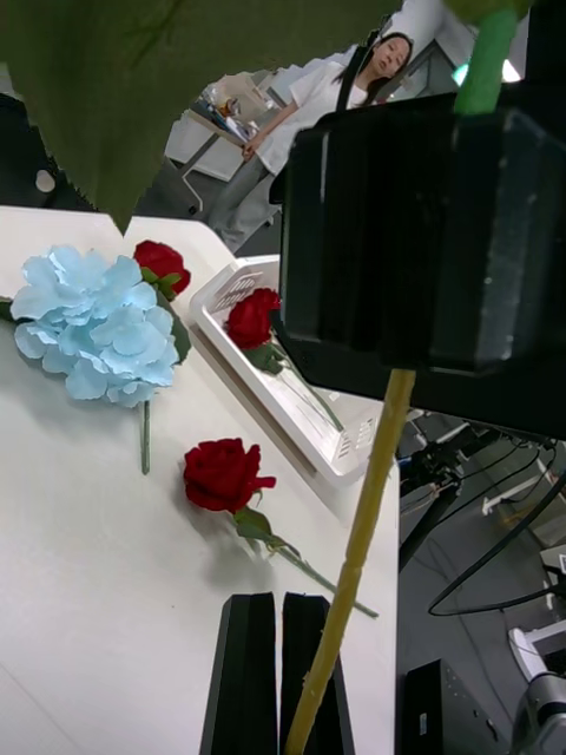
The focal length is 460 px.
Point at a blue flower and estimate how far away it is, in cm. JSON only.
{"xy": [114, 334], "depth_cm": 40.9}
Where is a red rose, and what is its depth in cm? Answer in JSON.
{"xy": [212, 476], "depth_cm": 46.7}
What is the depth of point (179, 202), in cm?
327.8
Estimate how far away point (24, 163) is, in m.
2.026
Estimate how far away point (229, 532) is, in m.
0.486
